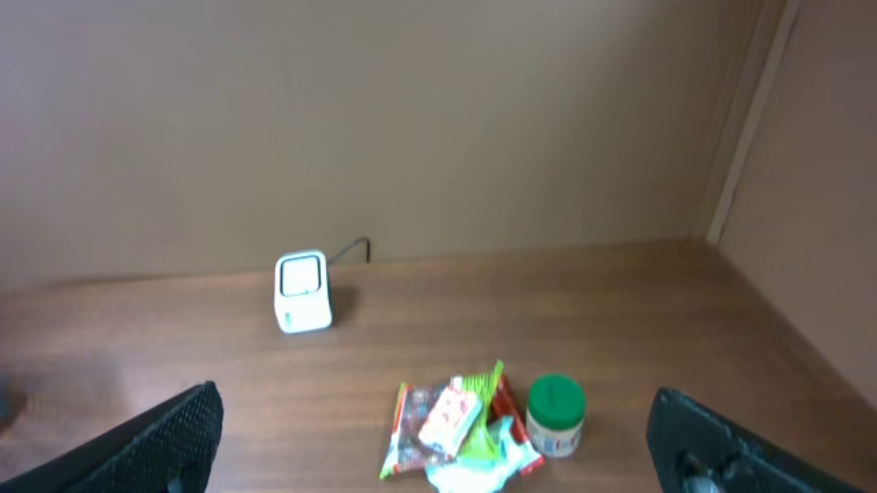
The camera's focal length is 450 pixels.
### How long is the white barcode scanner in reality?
Lengthwise, the white barcode scanner comes in at around 14.1 centimetres.

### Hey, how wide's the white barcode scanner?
A grasp on the white barcode scanner requires a jaw opening of about 9.4 centimetres.

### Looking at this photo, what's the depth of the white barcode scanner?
The distance between the lens and the white barcode scanner is 74.7 centimetres.

